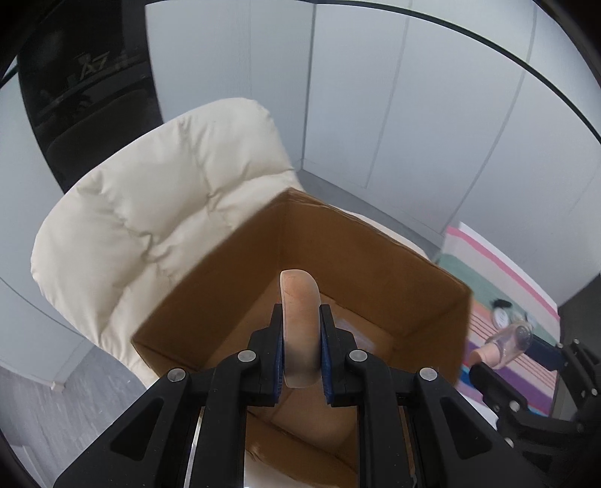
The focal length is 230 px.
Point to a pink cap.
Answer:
(486, 356)

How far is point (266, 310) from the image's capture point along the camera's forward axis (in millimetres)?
422

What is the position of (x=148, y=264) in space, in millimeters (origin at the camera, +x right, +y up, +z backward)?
(-248, -16, -322)

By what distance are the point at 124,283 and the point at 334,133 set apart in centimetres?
110.2

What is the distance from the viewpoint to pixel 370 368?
7.0cm

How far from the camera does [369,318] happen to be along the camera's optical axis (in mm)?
411

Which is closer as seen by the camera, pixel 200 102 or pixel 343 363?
pixel 343 363

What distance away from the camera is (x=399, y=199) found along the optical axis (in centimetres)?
106.1

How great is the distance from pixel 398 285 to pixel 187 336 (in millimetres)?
298

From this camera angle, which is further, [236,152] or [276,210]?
[236,152]

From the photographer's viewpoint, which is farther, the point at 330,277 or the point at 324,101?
the point at 324,101

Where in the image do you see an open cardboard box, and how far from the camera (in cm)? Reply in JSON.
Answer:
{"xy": [240, 248], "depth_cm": 28.3}

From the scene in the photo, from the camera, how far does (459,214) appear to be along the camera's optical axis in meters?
0.87

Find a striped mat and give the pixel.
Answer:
(500, 278)

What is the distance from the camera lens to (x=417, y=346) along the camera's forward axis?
0.31 m

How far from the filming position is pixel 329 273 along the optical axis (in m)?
0.38

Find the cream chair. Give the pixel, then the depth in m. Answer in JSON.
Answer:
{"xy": [150, 210], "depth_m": 0.298}

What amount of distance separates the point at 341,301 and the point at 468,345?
0.964 feet

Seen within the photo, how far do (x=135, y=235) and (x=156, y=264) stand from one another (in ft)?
0.22

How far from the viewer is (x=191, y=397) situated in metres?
0.06

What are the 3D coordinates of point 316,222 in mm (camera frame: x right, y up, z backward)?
(23, 45, -320)

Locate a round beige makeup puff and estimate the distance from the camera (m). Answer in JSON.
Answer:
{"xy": [301, 323], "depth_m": 0.093}
